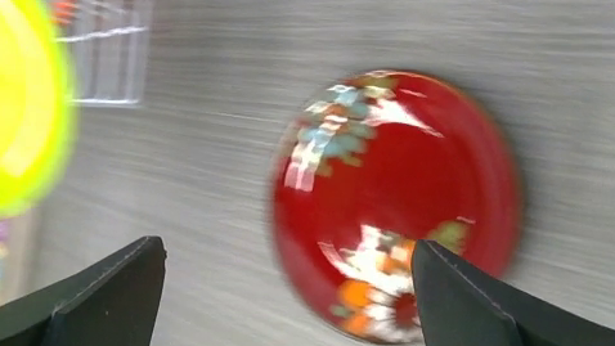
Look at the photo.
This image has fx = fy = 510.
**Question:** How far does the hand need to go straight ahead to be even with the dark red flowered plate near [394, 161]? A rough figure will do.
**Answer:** About 12 cm.

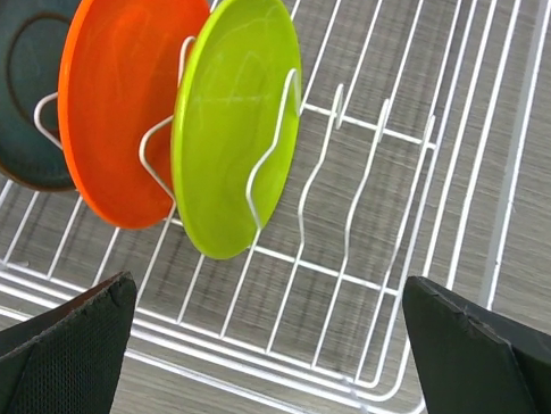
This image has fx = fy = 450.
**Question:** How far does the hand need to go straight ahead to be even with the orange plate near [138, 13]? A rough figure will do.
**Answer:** About 16 cm.

